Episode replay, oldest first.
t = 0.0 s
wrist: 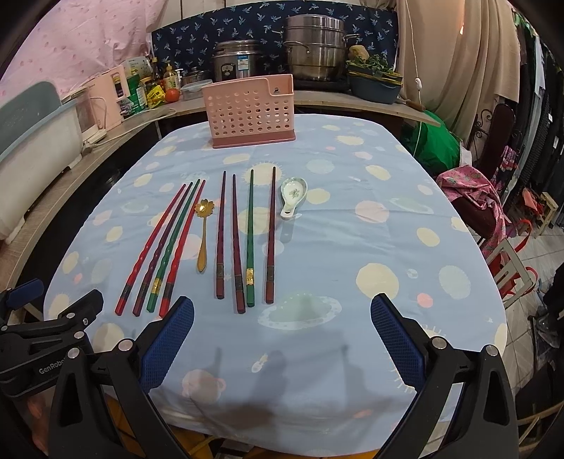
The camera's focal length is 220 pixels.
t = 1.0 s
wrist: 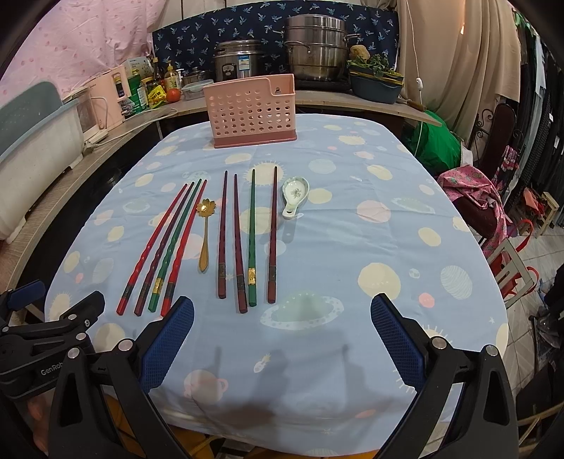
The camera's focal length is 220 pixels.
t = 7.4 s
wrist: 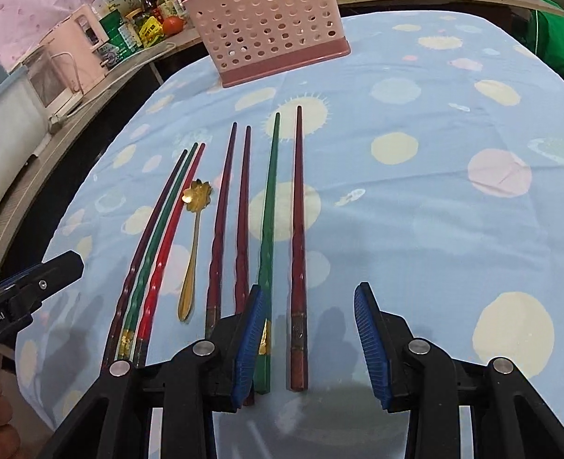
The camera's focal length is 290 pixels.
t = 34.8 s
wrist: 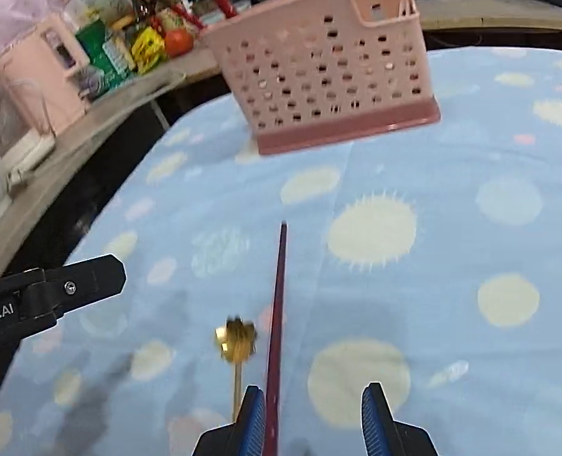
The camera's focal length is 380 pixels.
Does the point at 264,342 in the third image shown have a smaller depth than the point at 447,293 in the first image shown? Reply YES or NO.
YES
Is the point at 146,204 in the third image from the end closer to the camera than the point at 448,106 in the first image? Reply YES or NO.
YES
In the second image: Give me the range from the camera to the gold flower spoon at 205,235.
26.4 centimeters
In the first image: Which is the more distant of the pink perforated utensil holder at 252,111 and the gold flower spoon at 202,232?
The pink perforated utensil holder
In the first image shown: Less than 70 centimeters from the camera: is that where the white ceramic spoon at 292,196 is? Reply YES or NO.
YES
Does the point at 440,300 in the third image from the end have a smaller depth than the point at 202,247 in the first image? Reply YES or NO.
YES
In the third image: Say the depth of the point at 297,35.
30.3 centimeters
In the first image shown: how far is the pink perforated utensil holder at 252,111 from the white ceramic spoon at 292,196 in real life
22.7 centimeters
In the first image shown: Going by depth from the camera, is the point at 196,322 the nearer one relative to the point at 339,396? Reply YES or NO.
NO
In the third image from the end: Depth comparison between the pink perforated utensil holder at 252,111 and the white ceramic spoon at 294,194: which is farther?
The pink perforated utensil holder
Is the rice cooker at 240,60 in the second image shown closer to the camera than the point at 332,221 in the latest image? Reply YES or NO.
NO
